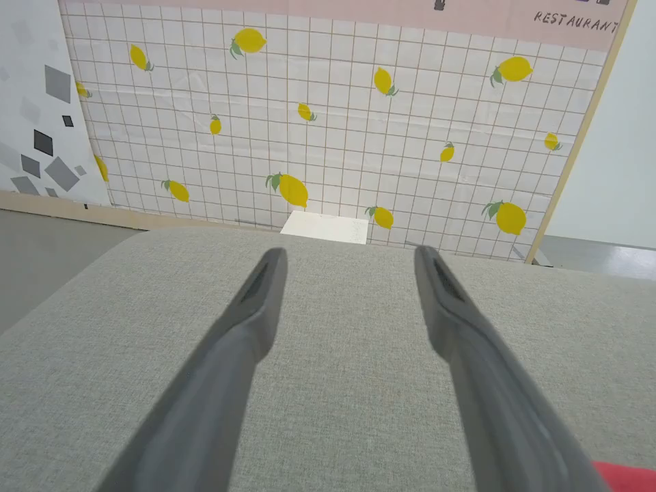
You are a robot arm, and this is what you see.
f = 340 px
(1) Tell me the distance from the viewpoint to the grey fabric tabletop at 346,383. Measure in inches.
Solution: 9.8
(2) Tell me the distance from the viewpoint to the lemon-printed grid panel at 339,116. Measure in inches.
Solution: 31.5
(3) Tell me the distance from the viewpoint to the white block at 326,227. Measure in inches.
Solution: 34.9
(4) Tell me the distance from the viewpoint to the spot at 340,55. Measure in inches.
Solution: 28.7
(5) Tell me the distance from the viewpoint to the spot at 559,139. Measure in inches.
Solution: 29.6
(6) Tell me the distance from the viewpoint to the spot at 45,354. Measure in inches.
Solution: 10.7
